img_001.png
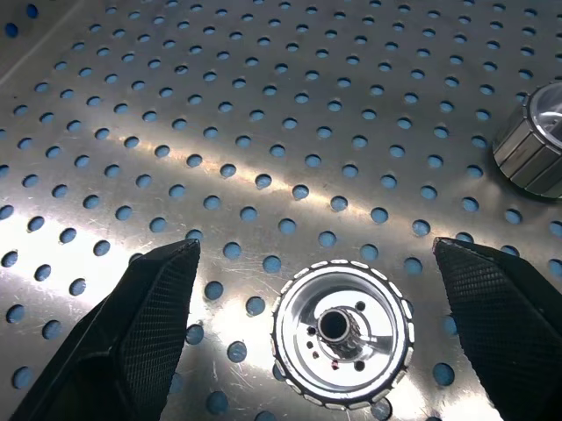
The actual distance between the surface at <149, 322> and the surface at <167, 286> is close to 0.4 inches.
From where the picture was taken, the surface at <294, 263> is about 5.3 inches away.
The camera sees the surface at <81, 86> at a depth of 7.4 inches.
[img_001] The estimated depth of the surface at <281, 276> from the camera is 5.2 inches.
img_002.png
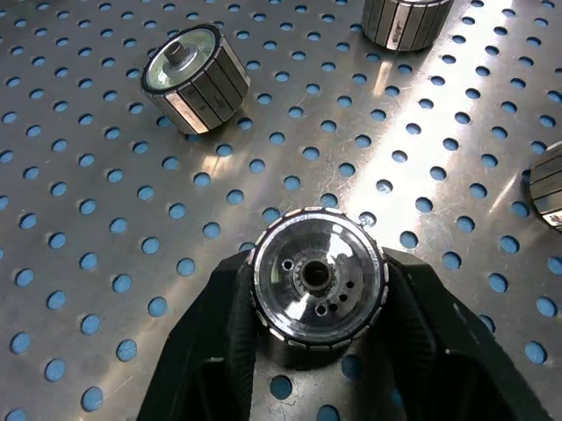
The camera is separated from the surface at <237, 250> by 4.8 inches.
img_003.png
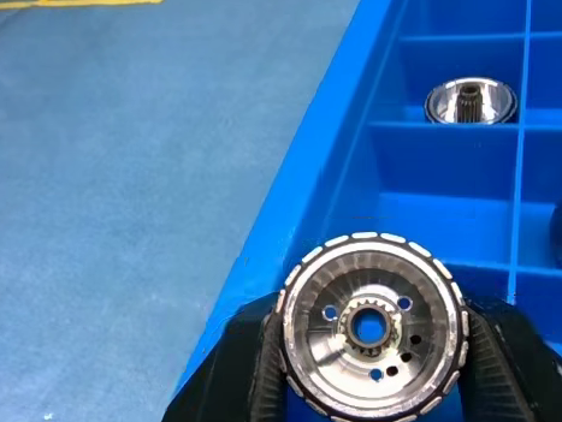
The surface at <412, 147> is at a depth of 6.5 inches.
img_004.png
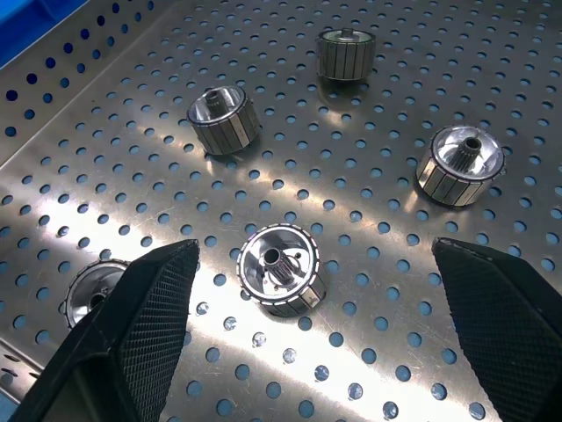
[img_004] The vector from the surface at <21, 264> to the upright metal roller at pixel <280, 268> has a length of 5.8 inches.
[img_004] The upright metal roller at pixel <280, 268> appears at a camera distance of 5.9 inches.
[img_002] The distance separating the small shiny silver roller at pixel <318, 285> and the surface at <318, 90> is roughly 3.9 inches.
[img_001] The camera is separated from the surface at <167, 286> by 3.1 inches.
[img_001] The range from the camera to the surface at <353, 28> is 7.8 inches.
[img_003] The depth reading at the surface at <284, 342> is 3.8 inches.
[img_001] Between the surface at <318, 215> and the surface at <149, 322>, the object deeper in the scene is the surface at <318, 215>.
